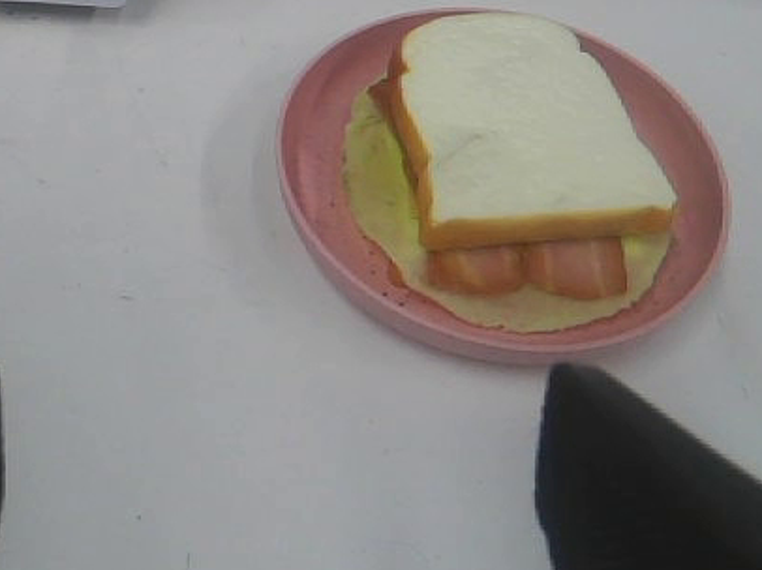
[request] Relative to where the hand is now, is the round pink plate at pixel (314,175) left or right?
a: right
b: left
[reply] a
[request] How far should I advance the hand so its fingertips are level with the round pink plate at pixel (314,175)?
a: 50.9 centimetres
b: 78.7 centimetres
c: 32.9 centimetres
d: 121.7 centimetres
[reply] c
